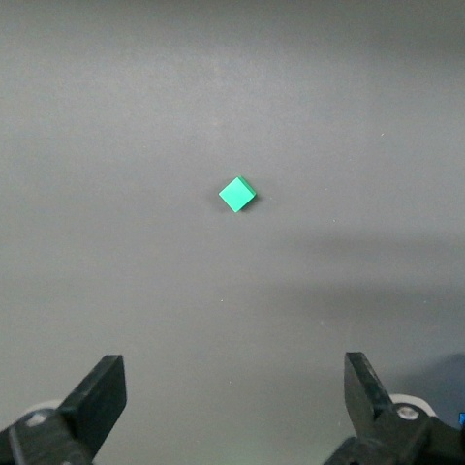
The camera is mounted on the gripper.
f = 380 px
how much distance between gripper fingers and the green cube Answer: 14.6 inches
